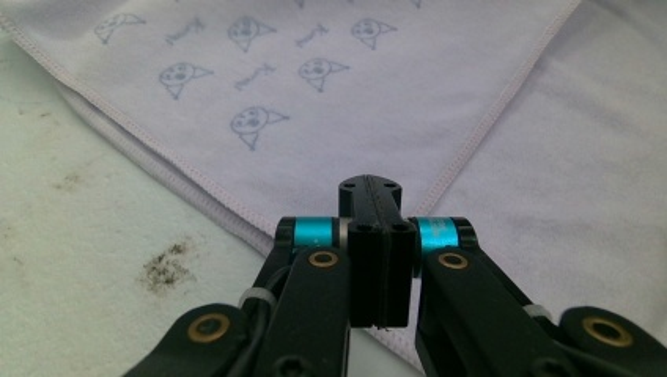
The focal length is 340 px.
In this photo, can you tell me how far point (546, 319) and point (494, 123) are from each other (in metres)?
0.155

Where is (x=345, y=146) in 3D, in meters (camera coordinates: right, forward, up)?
(0.006, 0.178, 0.022)

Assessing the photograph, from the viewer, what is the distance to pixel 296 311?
5.8 cm

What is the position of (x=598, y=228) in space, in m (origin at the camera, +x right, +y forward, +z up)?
(0.125, 0.159, -0.019)

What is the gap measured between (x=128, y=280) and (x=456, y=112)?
7.25 inches

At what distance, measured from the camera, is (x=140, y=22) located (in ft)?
0.711

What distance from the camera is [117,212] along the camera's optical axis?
0.156 meters

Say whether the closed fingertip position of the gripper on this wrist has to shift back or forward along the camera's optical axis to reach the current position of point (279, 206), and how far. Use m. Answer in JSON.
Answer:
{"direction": "forward", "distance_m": 0.046}

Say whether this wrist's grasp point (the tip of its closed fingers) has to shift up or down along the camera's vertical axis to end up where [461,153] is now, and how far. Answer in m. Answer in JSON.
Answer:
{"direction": "up", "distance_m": 0.026}

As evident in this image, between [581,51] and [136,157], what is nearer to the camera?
[136,157]

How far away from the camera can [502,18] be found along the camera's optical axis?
0.793 feet

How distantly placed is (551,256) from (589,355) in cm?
11.6

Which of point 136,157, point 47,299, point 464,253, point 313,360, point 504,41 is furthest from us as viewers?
point 504,41

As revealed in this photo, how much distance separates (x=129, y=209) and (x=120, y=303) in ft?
0.144

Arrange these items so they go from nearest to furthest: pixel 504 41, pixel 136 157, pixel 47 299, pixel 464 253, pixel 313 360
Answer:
1. pixel 313 360
2. pixel 464 253
3. pixel 47 299
4. pixel 136 157
5. pixel 504 41

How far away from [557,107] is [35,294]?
27.7 centimetres

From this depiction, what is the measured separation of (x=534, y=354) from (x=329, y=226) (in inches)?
1.98

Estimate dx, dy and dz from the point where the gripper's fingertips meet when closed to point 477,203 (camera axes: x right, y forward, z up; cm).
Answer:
(6.0, 5.1, 0.0)

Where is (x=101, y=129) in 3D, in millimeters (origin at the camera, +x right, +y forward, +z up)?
(-125, 182, 32)

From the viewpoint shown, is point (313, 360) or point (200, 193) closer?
point (313, 360)

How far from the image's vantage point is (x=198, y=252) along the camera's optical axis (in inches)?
5.79

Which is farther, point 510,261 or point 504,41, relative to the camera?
point 504,41

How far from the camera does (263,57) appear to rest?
210mm

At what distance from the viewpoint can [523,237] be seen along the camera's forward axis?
15.5 centimetres

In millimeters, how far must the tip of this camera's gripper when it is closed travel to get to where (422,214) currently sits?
56

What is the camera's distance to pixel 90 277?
140mm

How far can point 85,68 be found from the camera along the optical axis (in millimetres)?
201
